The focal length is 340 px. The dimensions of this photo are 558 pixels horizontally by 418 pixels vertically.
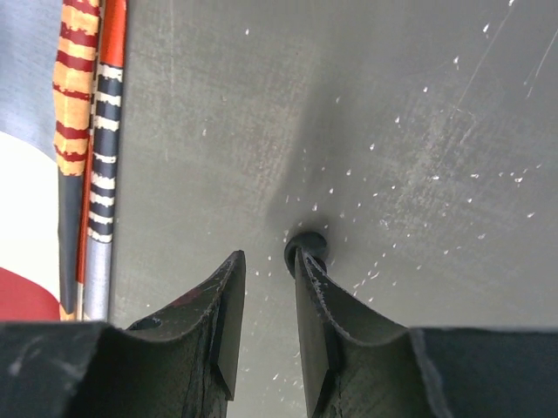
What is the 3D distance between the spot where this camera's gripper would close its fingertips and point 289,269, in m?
0.032

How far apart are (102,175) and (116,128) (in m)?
0.027

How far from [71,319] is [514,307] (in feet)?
0.835

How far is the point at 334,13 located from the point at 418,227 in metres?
0.099

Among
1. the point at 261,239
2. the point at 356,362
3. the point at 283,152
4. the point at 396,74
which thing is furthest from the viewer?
the point at 261,239

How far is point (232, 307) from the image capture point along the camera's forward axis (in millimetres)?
101

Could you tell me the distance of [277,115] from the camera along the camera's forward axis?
5.98 inches

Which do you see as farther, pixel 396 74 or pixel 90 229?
pixel 90 229

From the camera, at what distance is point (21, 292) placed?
22.8 centimetres

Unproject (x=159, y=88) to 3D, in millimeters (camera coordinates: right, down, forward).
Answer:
(-55, -57, 157)

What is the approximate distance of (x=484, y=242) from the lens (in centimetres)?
15.7

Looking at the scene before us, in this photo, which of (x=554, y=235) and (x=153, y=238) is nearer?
(x=554, y=235)

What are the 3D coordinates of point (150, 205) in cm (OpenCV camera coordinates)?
(-6.9, -0.4, 18.4)

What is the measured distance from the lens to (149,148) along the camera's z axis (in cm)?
17.0

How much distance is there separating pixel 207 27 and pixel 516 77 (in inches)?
4.91

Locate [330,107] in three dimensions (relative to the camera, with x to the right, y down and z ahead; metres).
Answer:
(0.022, -0.045, 0.146)

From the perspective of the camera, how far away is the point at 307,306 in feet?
0.317

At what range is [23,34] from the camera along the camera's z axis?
153mm

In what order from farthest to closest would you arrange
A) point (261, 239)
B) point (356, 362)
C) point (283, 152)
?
point (261, 239) > point (283, 152) > point (356, 362)

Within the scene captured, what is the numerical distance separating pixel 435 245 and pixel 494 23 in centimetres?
9.3

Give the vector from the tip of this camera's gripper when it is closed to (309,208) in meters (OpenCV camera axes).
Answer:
(0.018, -0.022, 0.018)

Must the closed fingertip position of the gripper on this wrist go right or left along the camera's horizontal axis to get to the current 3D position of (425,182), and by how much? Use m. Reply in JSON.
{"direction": "right", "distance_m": 0.069}

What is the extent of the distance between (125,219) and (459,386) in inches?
7.48

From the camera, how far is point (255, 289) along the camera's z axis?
0.633 ft

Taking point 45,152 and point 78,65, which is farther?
point 45,152

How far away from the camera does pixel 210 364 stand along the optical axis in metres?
0.072

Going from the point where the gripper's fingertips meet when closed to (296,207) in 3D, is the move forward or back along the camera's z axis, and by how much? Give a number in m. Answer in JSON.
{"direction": "forward", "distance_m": 0.019}
